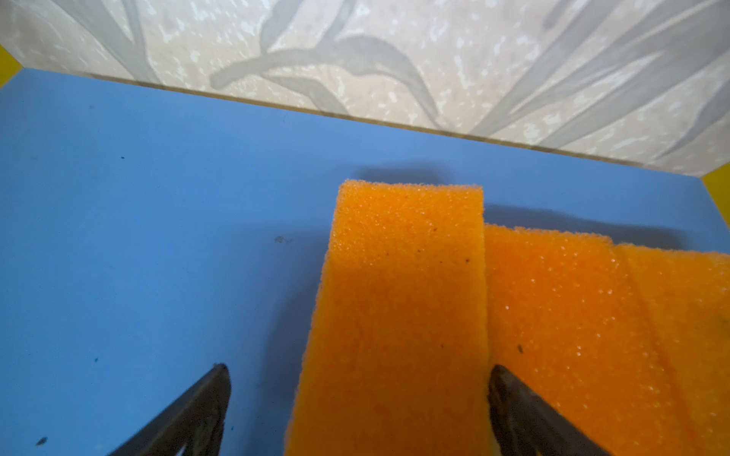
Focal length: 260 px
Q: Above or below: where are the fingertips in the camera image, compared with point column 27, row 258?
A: Below.
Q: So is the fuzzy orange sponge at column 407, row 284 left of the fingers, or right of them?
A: Right.
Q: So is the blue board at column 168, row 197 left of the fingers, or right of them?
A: Left.
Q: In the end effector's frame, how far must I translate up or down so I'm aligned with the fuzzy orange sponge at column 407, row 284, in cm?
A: 2.4 centimeters up.
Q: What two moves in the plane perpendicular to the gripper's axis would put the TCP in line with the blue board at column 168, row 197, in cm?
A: 11.1 centimeters left and 3.7 centimeters up.
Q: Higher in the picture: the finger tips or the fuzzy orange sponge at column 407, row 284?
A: The fuzzy orange sponge at column 407, row 284.
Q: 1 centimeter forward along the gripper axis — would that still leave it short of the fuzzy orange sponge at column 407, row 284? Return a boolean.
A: True
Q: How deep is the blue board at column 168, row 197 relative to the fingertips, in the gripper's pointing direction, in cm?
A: 7.8 centimeters.
